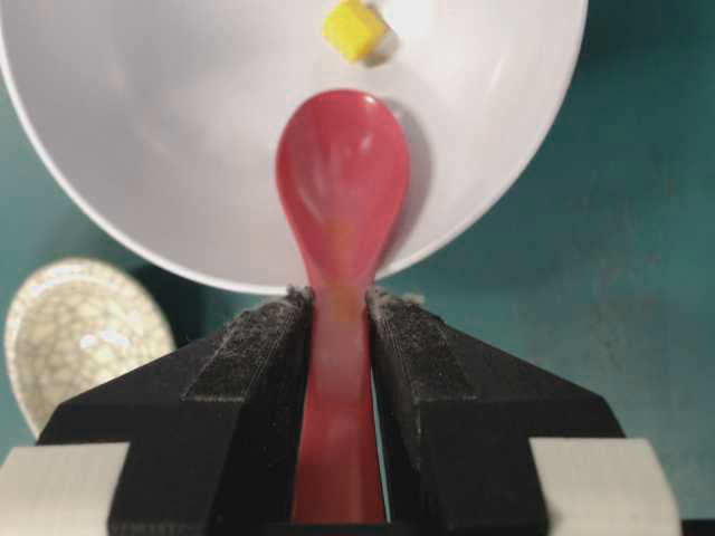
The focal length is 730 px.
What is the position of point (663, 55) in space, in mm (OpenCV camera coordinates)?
(100, -72, 235)

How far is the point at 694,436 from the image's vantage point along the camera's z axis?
0.835 ft

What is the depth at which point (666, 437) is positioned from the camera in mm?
256

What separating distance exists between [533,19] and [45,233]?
0.194m

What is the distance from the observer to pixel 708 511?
25.8 cm

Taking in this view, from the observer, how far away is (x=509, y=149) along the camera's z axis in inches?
7.30

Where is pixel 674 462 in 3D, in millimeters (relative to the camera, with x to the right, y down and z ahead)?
(114, 65, 257)

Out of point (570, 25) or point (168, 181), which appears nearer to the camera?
point (570, 25)

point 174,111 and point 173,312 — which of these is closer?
point 174,111

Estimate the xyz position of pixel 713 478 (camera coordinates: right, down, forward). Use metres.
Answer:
(0.127, 0.071, 0.256)

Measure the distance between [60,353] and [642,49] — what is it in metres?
0.229

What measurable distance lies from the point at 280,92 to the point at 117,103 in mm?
52

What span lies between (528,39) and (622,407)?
0.135 metres

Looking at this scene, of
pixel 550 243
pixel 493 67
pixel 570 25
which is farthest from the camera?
pixel 550 243

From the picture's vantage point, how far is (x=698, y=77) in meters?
0.234

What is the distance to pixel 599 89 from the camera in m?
0.240

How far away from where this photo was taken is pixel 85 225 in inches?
10.81

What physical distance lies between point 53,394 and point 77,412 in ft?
0.669

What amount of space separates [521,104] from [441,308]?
9.2 centimetres

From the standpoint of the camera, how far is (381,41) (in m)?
0.231

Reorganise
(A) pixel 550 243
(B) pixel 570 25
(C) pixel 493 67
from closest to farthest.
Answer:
(B) pixel 570 25
(C) pixel 493 67
(A) pixel 550 243

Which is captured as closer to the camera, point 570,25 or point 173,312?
point 570,25

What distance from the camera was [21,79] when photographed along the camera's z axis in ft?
0.655
